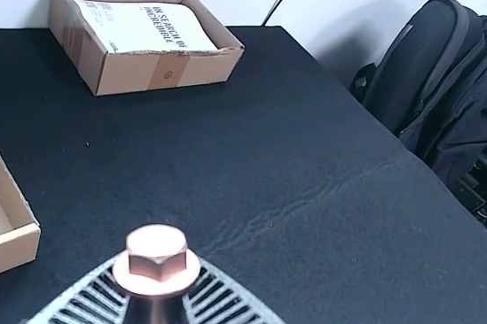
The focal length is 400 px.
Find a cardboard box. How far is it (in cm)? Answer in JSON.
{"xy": [127, 72], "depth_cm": 40.6}
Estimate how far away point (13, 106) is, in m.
0.35
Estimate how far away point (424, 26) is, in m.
0.78
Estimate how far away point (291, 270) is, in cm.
35.8
